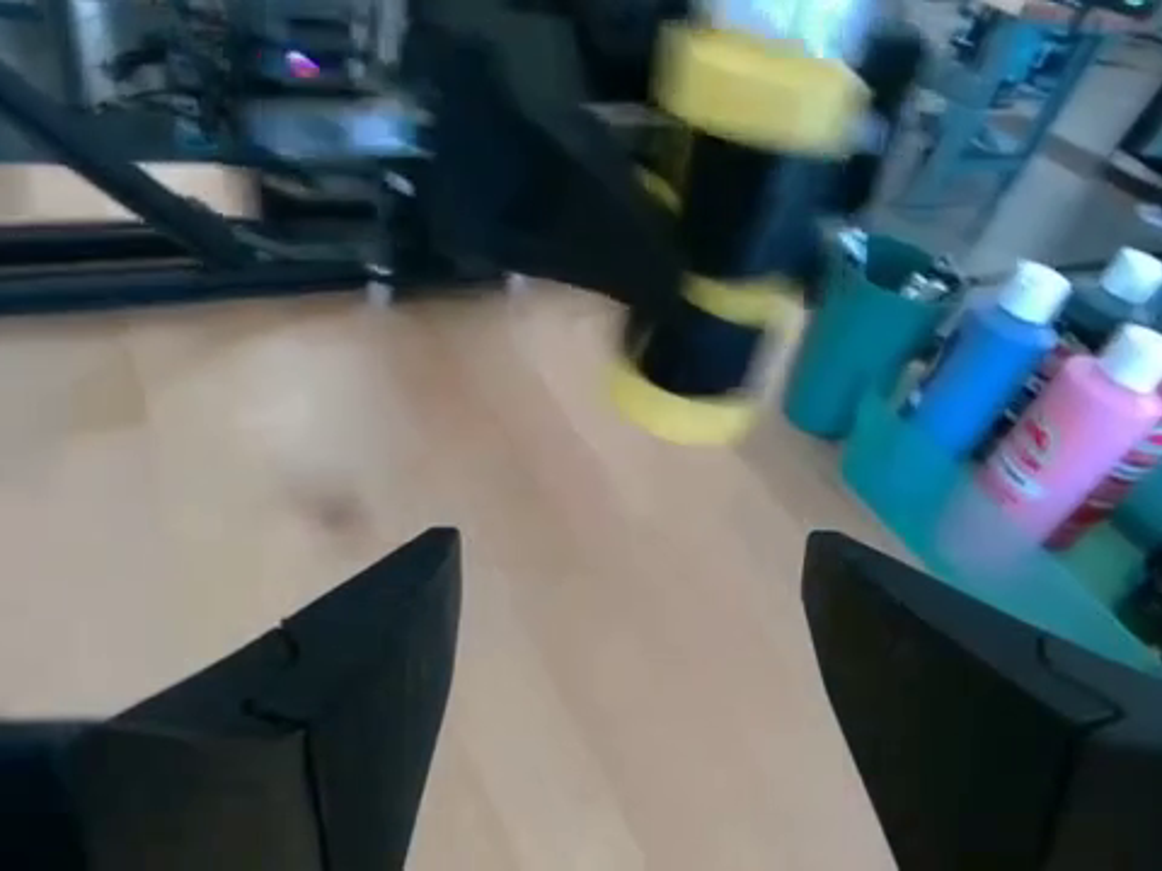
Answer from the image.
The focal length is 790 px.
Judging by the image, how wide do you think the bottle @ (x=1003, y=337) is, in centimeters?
4.2 centimeters

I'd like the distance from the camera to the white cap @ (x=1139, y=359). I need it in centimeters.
38.1 centimeters

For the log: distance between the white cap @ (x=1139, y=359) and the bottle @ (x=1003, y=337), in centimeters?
6.1 centimeters

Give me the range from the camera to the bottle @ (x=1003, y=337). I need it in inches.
16.4 inches

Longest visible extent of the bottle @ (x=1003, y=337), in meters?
0.108 meters

